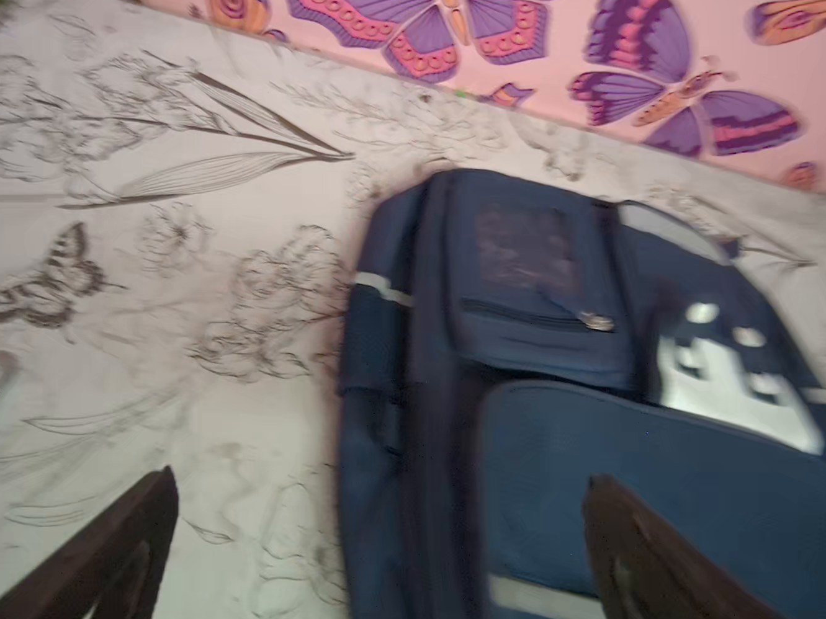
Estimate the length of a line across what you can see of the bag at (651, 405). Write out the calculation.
Real size ~ 34.4 cm
Endpoints: (342, 405), (825, 405)
Size in the image = 825 - 342 = 483 px
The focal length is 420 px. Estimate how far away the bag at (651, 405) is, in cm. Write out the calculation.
Distance from the camera = focal length * real size / size in the image = 420 * 34.4 / 483 = 29.9 cm
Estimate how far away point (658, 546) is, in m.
0.07
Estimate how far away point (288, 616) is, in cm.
23.6
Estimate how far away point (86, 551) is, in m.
0.08
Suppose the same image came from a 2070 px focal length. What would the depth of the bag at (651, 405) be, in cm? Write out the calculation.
Distance from the camera = focal length * real size / size in the image = 2070 * 34.4 / 483 = 147.4 cm
